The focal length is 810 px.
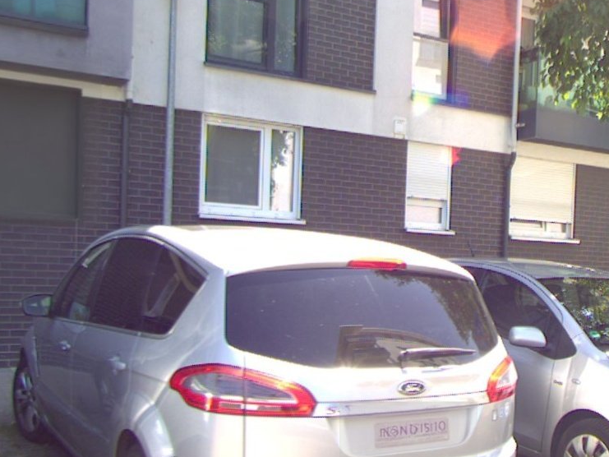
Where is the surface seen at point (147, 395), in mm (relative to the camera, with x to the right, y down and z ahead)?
(-665, 696, 3558)

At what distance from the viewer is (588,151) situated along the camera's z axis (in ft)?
43.7

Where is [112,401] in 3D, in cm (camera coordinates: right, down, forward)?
(-88, 78, 386)

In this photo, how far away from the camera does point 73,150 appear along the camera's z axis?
996 centimetres

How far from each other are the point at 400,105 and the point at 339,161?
127 cm

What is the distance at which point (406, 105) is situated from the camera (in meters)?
11.8

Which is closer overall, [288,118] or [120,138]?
[120,138]

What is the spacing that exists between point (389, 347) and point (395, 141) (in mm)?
8615

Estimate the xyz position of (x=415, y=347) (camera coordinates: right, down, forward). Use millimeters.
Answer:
(488, 502, 3505)

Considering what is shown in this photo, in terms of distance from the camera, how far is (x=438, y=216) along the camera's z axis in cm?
1223

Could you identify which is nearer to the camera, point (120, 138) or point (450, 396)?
point (450, 396)

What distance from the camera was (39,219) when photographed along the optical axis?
9.76 metres

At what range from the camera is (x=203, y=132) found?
10.8 m

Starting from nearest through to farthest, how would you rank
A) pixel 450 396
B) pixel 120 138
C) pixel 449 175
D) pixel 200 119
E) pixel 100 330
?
pixel 450 396, pixel 100 330, pixel 120 138, pixel 200 119, pixel 449 175

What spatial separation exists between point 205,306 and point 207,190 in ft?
24.9

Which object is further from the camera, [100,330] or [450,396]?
[100,330]

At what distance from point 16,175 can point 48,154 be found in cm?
46

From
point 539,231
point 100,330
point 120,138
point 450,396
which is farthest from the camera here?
point 539,231

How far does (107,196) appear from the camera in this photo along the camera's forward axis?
10.1m

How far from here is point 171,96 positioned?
1040cm

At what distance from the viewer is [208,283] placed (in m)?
3.48

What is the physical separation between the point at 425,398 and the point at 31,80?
297 inches

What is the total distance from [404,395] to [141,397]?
1.17 metres
